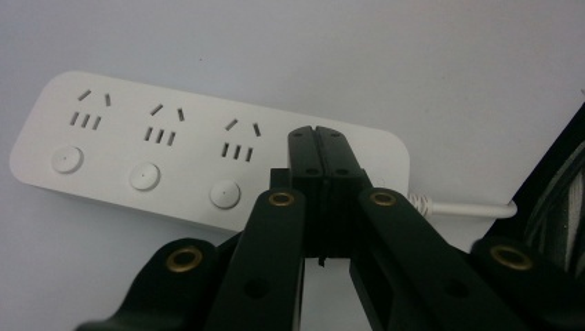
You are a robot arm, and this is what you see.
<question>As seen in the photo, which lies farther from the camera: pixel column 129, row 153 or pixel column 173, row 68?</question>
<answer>pixel column 173, row 68</answer>
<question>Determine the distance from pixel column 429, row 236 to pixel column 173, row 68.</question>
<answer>0.202 m</answer>
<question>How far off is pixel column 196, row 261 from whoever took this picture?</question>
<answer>0.060 m</answer>
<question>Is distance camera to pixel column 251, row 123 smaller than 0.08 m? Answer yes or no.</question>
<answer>no</answer>
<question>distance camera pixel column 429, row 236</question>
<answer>0.065 m</answer>
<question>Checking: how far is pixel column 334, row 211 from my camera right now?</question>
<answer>0.088 m</answer>
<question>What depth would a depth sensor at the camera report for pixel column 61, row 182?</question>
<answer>0.151 m</answer>
